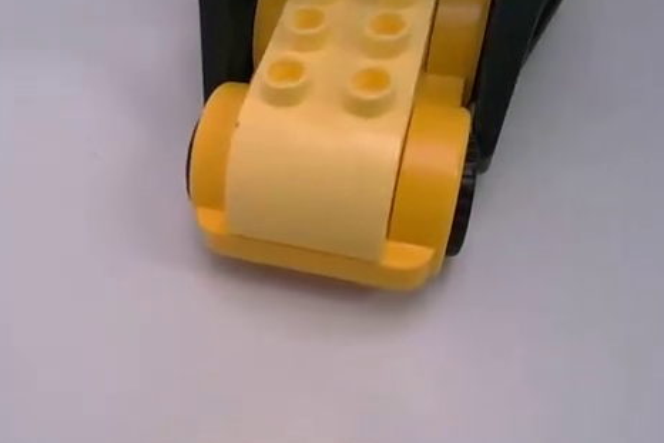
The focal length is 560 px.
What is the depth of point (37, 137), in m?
0.170
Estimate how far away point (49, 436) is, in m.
0.124
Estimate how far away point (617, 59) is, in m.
0.159
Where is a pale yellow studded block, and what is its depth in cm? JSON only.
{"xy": [317, 148], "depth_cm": 10.7}
